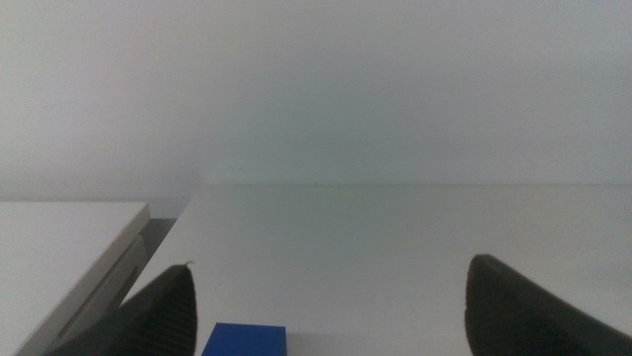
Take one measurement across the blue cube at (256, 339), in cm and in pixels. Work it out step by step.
Real span: about 5.3 cm
Edge pixels: (209, 339), (285, 339)
Span in pixels = 285 - 209 = 76 px
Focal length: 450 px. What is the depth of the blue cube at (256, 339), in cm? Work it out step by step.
Depth = focal length * real span / span in pixels = 450 * 5.3 / 76 = 31.4 cm
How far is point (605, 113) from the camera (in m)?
0.596
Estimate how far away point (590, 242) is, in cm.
50.1
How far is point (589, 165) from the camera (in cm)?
62.8
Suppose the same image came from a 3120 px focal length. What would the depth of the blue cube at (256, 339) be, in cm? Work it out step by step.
Depth = focal length * real span / span in pixels = 3120 * 5.3 / 76 = 217.6 cm
